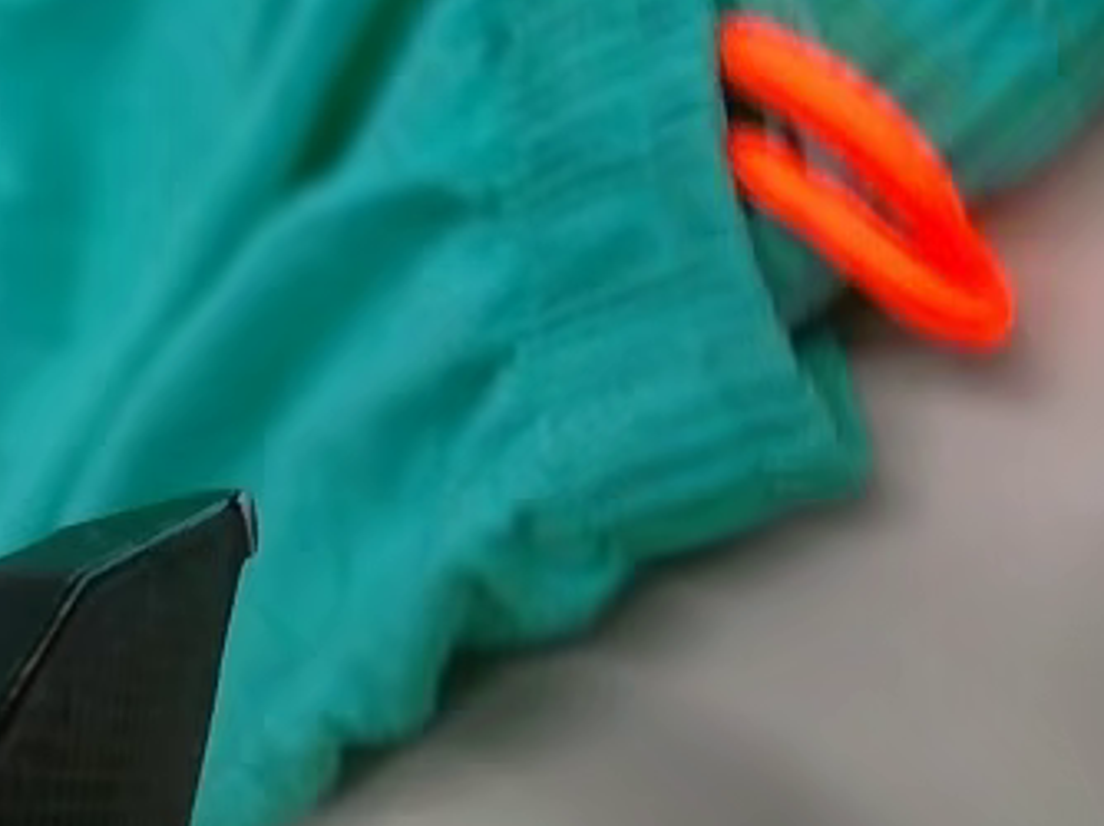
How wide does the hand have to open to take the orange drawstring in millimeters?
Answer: 13 mm
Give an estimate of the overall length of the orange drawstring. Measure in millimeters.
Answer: 34 mm
